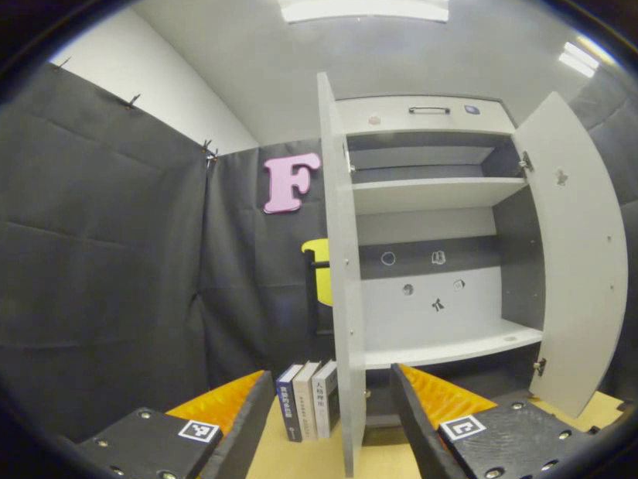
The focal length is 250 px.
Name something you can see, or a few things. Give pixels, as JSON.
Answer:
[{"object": "table", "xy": [315, 478]}, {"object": "grey double-door shoe cabinet", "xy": [430, 196]}]

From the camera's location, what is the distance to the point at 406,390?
0.095m

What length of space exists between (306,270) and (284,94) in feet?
1.262

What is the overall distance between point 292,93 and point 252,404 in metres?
0.495

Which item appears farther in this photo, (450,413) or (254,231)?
(254,231)

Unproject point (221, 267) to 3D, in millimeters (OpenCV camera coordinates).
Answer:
(-100, 32, 239)

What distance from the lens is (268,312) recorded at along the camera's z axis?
220 mm

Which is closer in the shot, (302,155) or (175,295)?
(175,295)

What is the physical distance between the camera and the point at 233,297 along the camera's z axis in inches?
9.05

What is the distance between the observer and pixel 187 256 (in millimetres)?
232

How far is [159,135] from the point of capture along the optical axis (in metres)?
0.198

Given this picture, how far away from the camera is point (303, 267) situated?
0.722 ft

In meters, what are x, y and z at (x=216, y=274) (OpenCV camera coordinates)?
(-0.107, 0.040, 0.239)

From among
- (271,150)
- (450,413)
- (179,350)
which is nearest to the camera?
(450,413)

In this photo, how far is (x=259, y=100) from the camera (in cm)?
39.8

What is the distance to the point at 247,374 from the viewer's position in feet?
0.696

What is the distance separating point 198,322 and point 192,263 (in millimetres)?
72

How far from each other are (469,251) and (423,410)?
16.5cm
